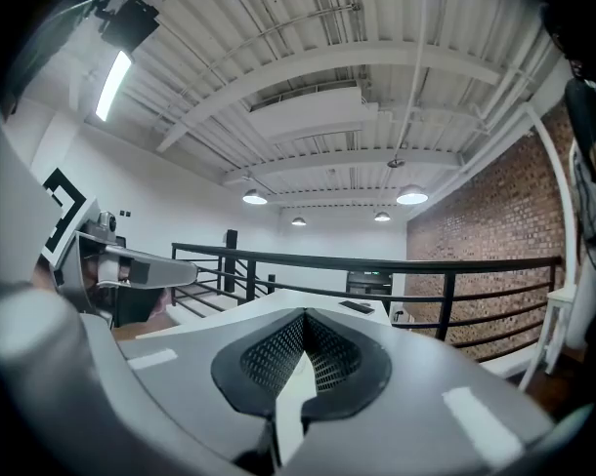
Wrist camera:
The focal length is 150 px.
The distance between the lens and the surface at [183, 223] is 3.0 m.
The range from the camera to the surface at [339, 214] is 5.8 m.
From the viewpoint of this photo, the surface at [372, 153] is 2.4 m away.
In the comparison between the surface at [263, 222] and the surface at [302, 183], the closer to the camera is the surface at [302, 183].
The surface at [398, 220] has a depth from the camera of 5.0 m.
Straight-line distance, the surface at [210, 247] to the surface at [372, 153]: 3.0 m.
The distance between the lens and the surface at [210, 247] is 1.4 m.
